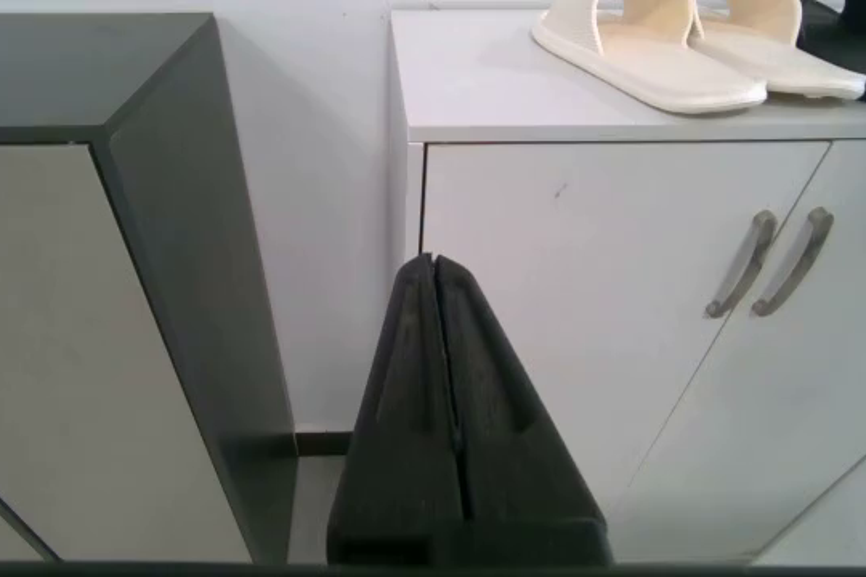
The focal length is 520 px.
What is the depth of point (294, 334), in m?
0.79
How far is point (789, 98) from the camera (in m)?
0.36
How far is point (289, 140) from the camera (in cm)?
60.6
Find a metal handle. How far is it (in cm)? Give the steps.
Pixel: (757, 241)
Opposite edges: (718, 318), (772, 214)
Size in the image = sqrt((772 - 718)**2 + (318 - 214)**2) = 117 px
Real size ~ 8.9 cm
Depth = focal length * real size / size in the image = 520 * 8.9 / 117 = 39.6 cm
